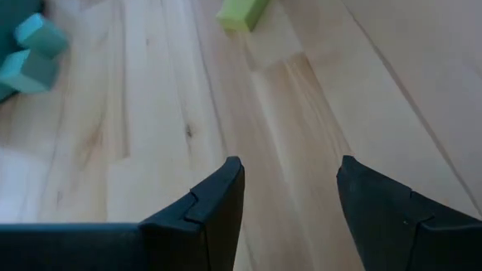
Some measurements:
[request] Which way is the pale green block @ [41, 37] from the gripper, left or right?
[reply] Going by the photo, left.
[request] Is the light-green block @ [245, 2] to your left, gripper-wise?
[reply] yes
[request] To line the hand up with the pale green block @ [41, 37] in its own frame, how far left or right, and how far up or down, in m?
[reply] Move 0.243 m left and 0.046 m up.
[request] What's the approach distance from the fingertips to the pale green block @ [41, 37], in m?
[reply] Around 0.191 m to go.
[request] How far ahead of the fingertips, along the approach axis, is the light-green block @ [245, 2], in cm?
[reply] Something like 15.7 cm.
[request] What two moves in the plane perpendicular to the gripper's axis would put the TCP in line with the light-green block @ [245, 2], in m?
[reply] Shift 0.028 m left and 0.075 m up.
